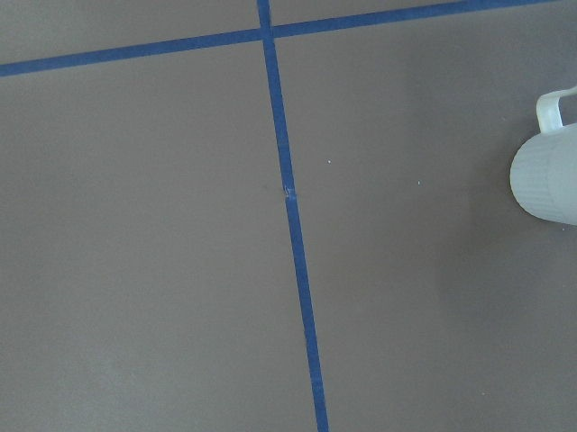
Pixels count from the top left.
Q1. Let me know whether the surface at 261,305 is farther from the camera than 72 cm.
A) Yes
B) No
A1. B

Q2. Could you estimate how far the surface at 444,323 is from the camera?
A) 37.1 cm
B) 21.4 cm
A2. A

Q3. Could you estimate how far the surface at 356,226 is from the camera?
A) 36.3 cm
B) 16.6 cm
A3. A

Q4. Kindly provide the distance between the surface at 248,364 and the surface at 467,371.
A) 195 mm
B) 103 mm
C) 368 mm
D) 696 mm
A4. A

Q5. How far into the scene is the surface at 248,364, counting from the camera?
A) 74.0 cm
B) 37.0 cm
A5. B

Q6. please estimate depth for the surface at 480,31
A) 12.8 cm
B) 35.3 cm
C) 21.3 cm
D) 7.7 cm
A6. B

